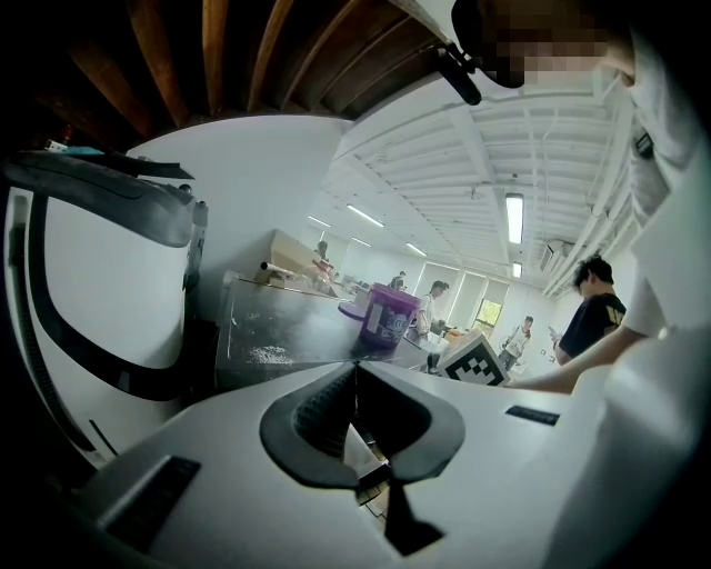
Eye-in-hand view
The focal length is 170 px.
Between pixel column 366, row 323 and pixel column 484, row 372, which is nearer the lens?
pixel column 484, row 372

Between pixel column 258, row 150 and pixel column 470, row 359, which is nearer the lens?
pixel column 470, row 359

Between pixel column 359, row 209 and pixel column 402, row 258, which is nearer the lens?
pixel column 359, row 209

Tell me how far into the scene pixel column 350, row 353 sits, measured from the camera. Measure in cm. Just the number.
37.0

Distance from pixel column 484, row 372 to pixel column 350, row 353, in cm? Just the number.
28.3

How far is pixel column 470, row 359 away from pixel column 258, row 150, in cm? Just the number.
175.4

